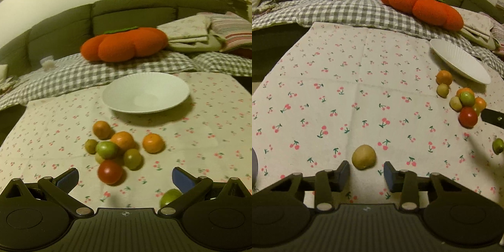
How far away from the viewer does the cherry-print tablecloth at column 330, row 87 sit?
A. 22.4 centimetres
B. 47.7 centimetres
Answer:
A
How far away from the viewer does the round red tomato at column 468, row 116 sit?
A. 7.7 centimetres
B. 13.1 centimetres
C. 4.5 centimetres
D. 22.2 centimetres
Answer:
D
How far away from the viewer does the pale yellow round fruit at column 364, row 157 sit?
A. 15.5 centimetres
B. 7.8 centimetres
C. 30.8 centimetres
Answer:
A
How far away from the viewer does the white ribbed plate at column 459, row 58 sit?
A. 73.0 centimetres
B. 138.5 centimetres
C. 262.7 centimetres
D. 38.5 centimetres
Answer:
D
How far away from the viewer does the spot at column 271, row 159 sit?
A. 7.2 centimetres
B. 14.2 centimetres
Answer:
B
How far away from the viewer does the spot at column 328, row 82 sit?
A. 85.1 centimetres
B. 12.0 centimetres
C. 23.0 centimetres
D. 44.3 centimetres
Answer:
C
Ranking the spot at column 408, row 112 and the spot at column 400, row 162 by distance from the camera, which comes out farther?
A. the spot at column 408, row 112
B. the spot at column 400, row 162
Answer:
A
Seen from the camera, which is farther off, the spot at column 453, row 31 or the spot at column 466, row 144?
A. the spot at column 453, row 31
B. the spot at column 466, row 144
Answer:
A
